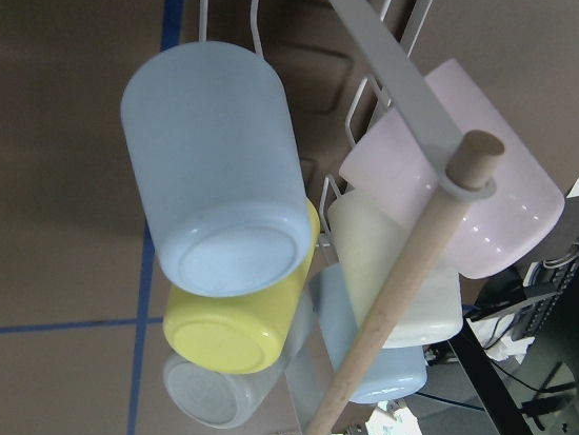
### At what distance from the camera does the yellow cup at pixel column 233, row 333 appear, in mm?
It's 213 millimeters away.

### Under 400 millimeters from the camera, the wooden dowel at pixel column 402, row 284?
yes

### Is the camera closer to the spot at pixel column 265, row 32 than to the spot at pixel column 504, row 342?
yes

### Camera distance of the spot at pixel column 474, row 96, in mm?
Around 219 millimeters.

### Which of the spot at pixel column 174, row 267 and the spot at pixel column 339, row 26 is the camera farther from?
The spot at pixel column 339, row 26.

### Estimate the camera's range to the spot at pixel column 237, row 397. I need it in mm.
That's 258 millimeters.

